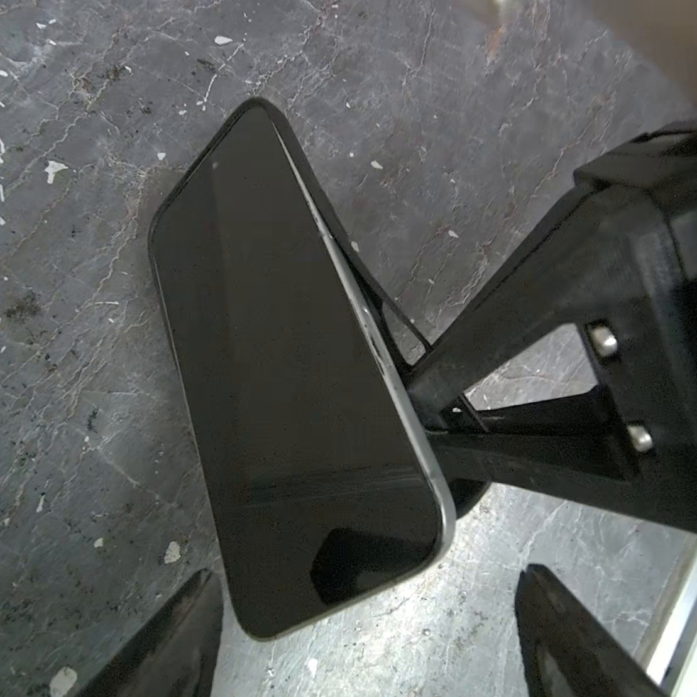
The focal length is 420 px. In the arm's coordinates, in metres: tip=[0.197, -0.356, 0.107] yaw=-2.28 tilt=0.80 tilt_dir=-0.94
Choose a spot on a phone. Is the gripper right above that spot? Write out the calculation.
Phone: pixel (323, 477)
Where the gripper would land: (362, 596)
Gap right in the picture ~ -0.010 m
Gap up in the picture ~ 0.026 m
Picture right, in the arm's axes = (cos(yaw), sin(yaw)) = (cos(-2.28), sin(-2.28)) = (-0.651, -0.759)
Picture up, in the arm's axes = (-sin(yaw), cos(yaw)) = (0.759, -0.651)
Move = gap right * picture right + gap up * picture up = -0.010 * (-0.651, -0.759) + 0.026 * (0.759, -0.651) = (0.026, -0.009) m
Target = tip + move = (0.197, -0.356) + (0.026, -0.009) = (0.223, -0.365) m
Distance to move = sqrt(0.026**2 + (-0.009)**2) = 0.028 m
Lined up (within 0.02 m)? 0.028 >= 0.02, so no
